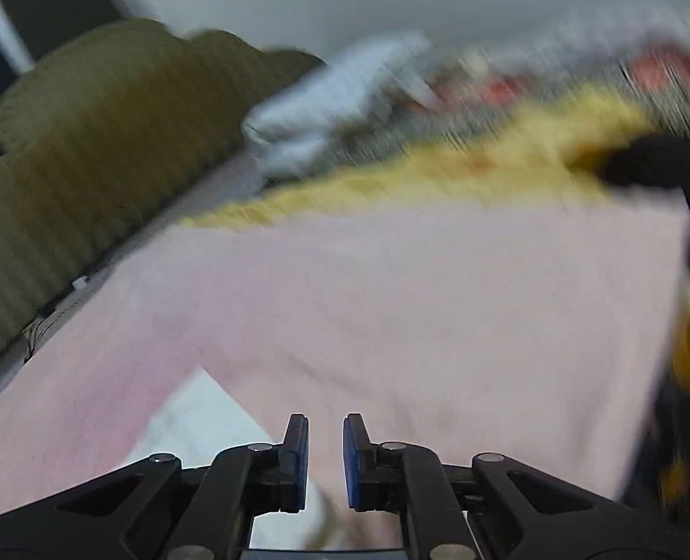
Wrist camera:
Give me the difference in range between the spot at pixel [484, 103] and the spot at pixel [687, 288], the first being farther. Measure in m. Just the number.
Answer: 0.439
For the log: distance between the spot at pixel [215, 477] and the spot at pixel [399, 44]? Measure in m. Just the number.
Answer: 1.070
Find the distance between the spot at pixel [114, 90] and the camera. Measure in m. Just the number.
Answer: 1.443
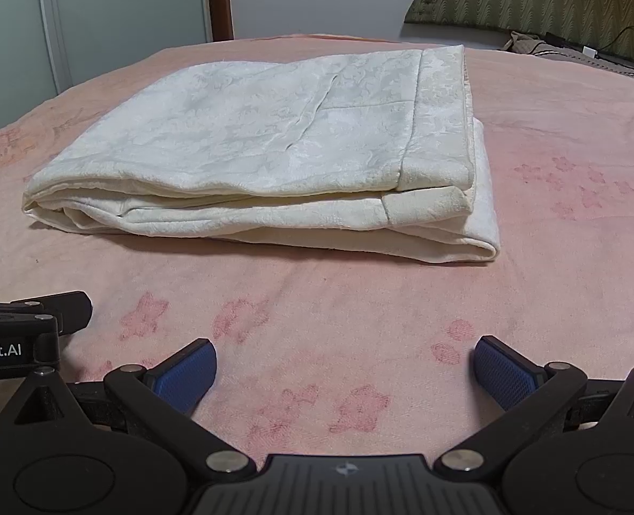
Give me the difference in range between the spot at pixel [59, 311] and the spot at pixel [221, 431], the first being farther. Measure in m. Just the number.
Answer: 0.022
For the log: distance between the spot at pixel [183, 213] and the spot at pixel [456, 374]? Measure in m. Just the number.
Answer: 0.146
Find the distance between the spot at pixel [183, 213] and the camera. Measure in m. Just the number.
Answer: 0.193
